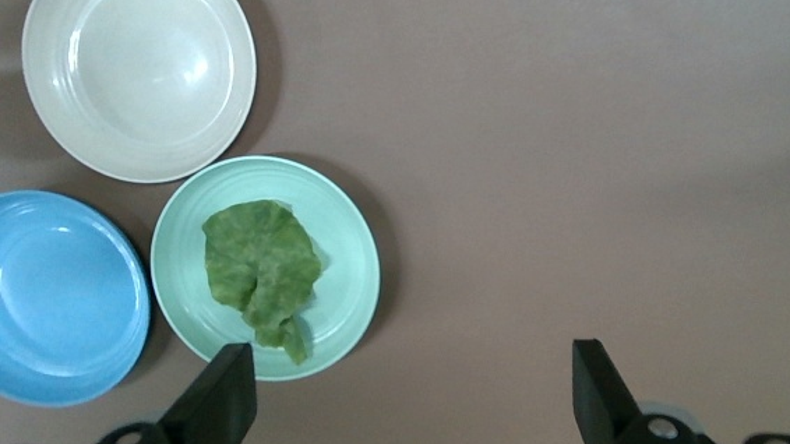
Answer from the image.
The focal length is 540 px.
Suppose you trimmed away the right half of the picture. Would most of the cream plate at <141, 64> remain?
Yes
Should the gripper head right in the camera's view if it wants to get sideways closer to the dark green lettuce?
No
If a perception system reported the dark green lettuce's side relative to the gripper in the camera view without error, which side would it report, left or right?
Left
